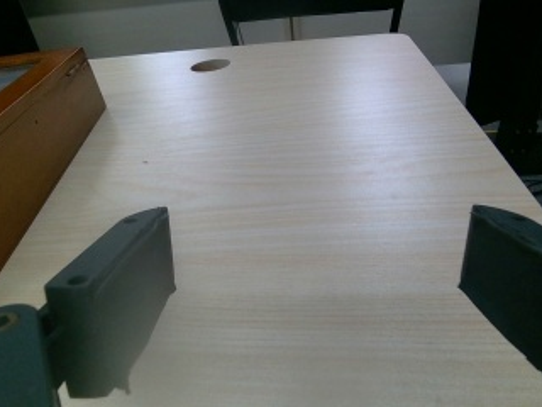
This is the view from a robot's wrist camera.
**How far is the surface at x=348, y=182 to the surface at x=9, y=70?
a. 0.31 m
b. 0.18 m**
a. 0.31 m

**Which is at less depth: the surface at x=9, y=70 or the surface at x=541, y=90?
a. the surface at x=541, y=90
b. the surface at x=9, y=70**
b. the surface at x=9, y=70

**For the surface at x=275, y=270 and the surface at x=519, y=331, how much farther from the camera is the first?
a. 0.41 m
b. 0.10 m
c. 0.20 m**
b. 0.10 m

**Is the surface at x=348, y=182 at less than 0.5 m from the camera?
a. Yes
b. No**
a. Yes

